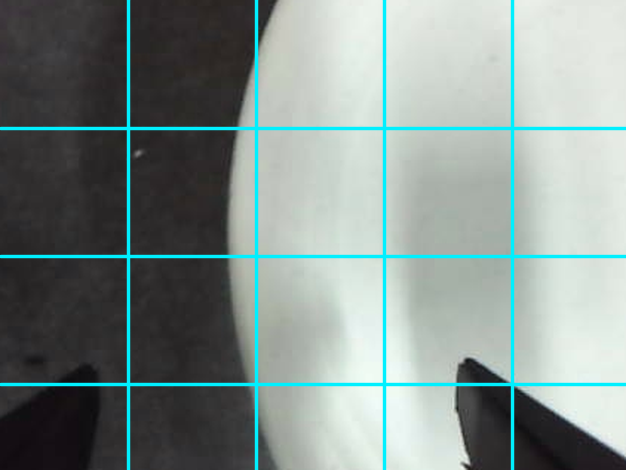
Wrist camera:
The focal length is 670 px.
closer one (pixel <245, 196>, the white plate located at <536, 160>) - Pixel <245, 196>
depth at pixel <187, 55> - 14.0 cm
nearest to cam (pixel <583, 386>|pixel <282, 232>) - Pixel <282, 232>
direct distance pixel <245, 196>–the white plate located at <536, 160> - 6.9 cm
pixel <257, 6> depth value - 14.3 cm
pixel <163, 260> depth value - 13.9 cm
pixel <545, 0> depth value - 15.2 cm
